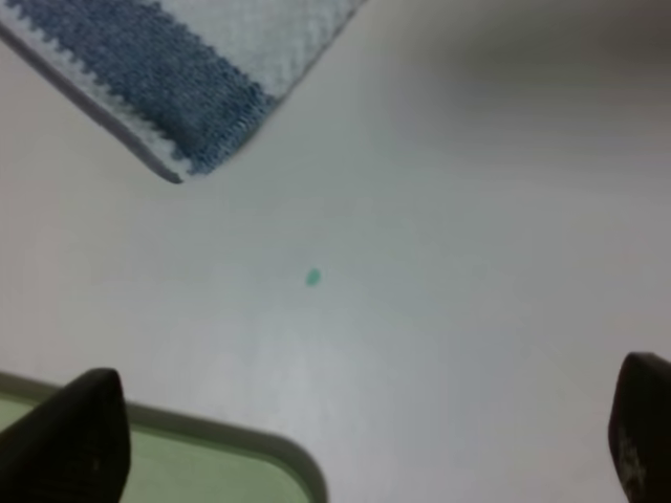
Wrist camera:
depth to point (111, 138): 12.2 inches
point (91, 177) depth: 12.4 inches
distance camera to point (273, 224): 12.0 inches
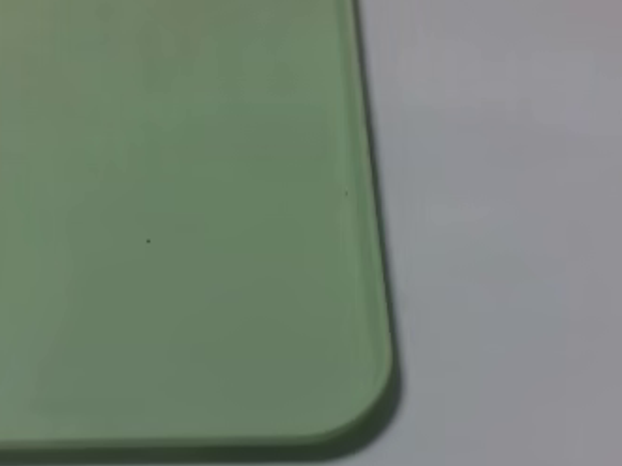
depth to point (468, 294): 16.6 inches
point (38, 450) depth: 14.6 inches
distance camera to point (423, 141): 18.1 inches
